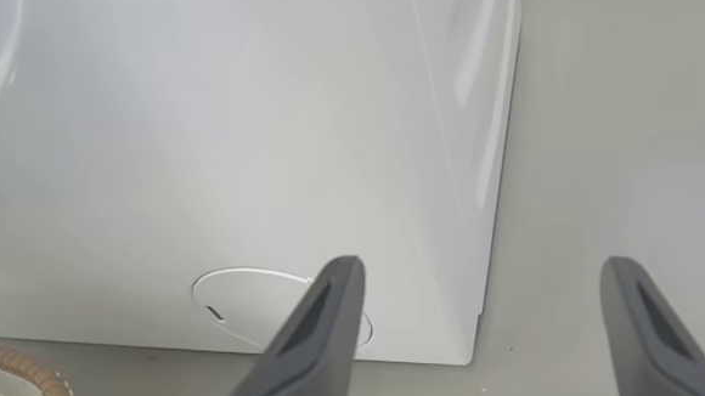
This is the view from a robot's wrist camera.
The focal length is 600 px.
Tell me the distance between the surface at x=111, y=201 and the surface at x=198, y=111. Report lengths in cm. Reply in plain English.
Between the surface at x=111, y=201 and the surface at x=198, y=111, the distance is 8.8 cm.
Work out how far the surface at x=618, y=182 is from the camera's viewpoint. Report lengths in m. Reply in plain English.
The camera is separated from the surface at x=618, y=182 by 0.427 m.
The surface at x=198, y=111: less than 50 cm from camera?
yes
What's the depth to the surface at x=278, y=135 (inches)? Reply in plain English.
The estimated depth of the surface at x=278, y=135 from the camera is 8.7 in.
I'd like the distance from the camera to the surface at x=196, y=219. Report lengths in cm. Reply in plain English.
Along the camera's viewing axis, the surface at x=196, y=219 is 28.1 cm out.
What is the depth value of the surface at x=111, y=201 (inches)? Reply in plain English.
The distance between the lens and the surface at x=111, y=201 is 11.3 in.
